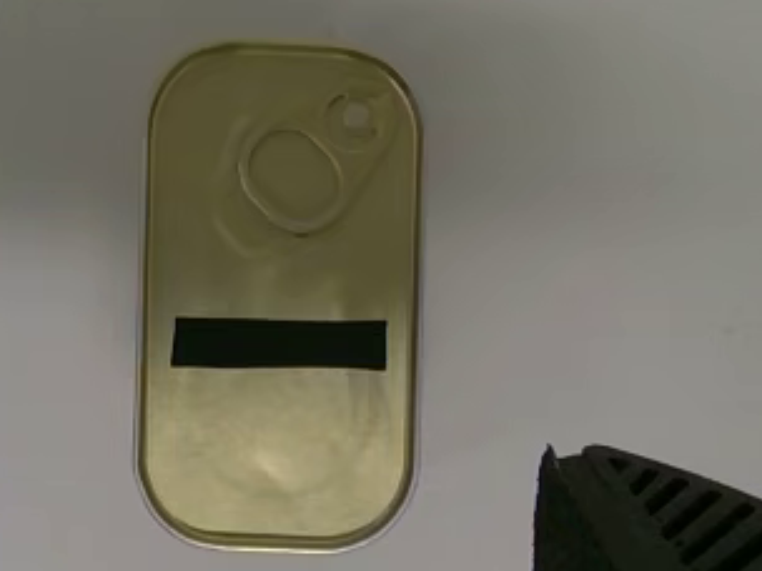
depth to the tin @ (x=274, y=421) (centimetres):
19.9
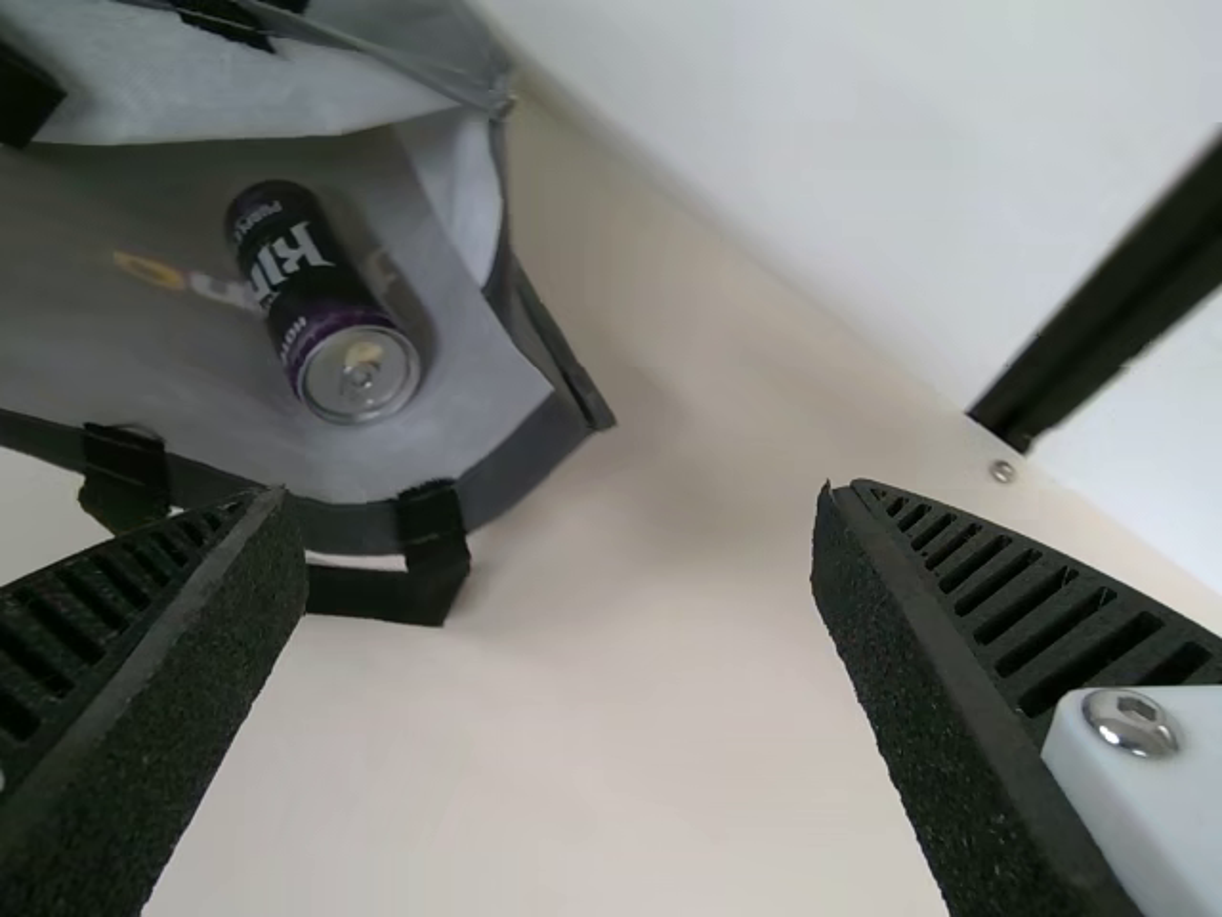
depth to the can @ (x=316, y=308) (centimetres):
32.4
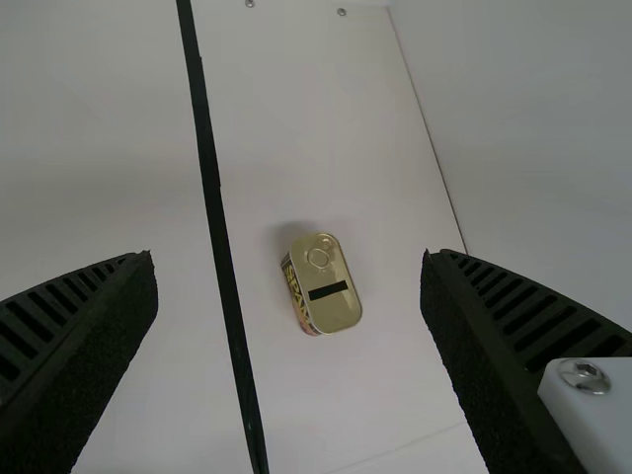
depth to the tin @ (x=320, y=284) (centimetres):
38.7
